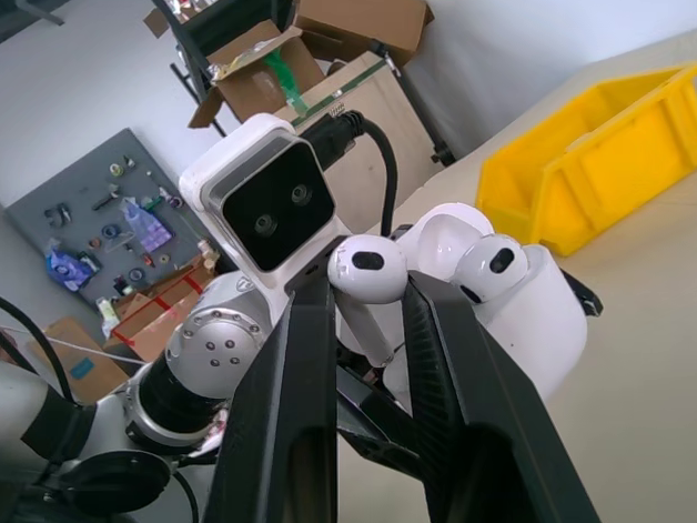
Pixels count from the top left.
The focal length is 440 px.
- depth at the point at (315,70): 37.5 in
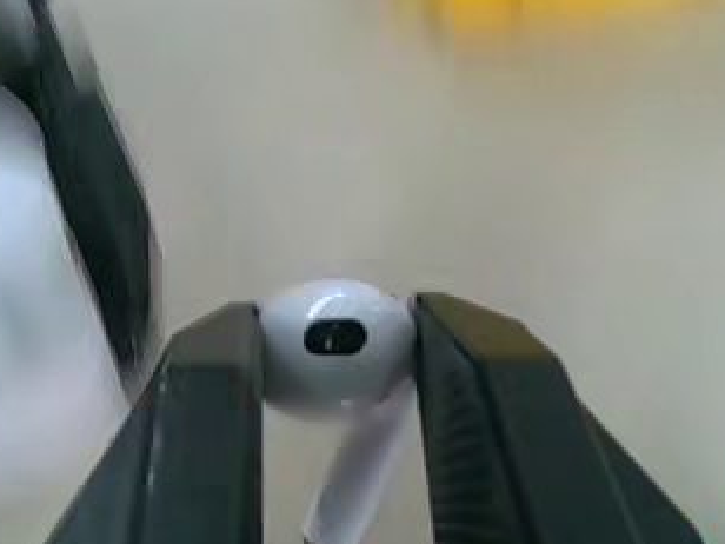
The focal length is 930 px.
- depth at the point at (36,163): 4.2 in
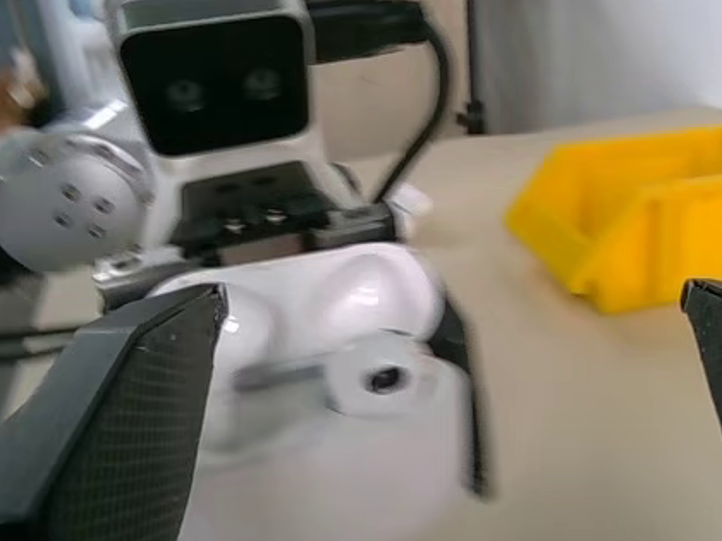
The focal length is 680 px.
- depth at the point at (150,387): 3.1 in
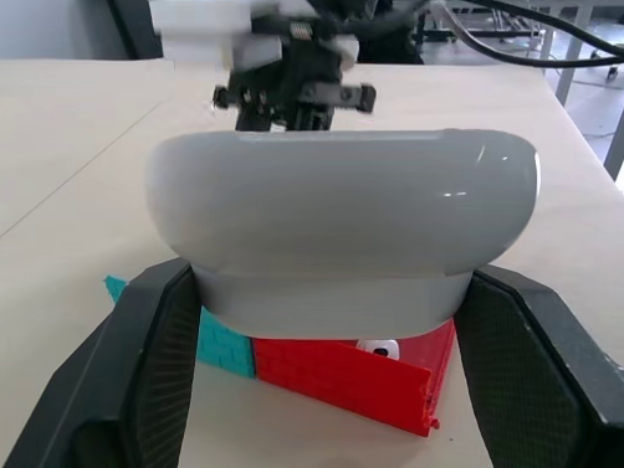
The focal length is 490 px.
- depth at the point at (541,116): 21.3 in
